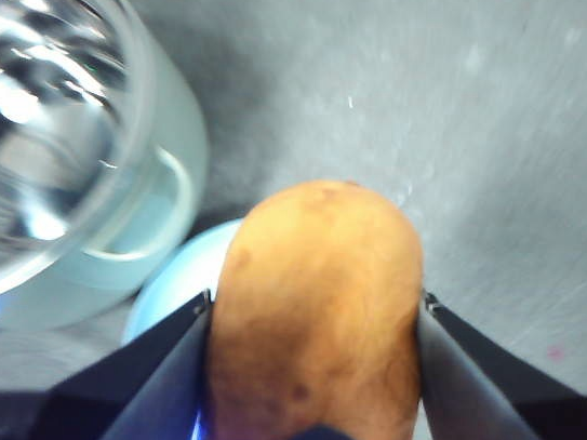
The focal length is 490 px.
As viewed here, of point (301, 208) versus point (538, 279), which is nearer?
point (301, 208)

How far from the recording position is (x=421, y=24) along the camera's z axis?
415 mm

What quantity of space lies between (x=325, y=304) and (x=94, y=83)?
36.1 cm

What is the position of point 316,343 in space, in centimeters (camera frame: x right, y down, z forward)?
(0.5, 2.5, 9.8)

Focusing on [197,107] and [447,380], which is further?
[197,107]

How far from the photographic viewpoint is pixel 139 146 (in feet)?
0.882

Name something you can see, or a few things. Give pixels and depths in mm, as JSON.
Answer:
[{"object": "orange-brown potato", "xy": [317, 317], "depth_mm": 99}]

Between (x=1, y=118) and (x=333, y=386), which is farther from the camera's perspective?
(x=1, y=118)

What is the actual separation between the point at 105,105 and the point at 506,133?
0.329m

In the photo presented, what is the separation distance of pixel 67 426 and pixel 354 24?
41.7 centimetres

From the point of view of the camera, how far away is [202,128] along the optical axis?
0.374 m

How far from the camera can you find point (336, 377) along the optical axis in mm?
98

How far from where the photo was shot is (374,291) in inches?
4.08

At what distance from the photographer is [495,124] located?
38.7 cm

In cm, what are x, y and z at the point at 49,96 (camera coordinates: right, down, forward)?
(-19.9, -10.1, 40.6)

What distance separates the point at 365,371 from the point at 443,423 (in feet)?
0.074

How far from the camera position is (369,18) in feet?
1.384

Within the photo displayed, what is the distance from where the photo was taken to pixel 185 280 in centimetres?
37.3
